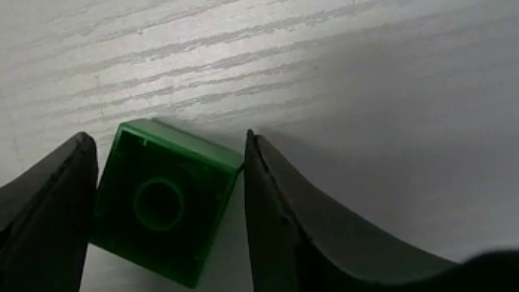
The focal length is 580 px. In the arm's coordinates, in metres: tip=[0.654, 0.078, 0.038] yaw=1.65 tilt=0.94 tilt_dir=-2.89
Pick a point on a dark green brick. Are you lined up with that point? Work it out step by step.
Dark green brick: pixel (166, 186)
Spot straight below the gripper: (170, 148)
Gap right in the image: about 0.001 m
Gap up in the image: about -0.008 m
Image right, in the arm's axes = (cos(yaw), sin(yaw)) = (cos(1.65), sin(1.65)) = (-0.079, 0.997)
Image up, in the arm's axes = (-sin(yaw), cos(yaw)) = (-0.997, -0.079)
Move = gap right * image right + gap up * image up = 0.001 * (-0.079, 0.997) + (-0.008) * (-0.997, -0.079) = (0.008, 0.002) m
Goal = tip + move = (0.654, 0.078) + (0.008, 0.002) = (0.662, 0.080) m
Distance to move = sqrt(0.008^2 + 0.002^2) = 0.008 m
Lined up (within 0.02 m)? 0.008 < 0.02, so yes
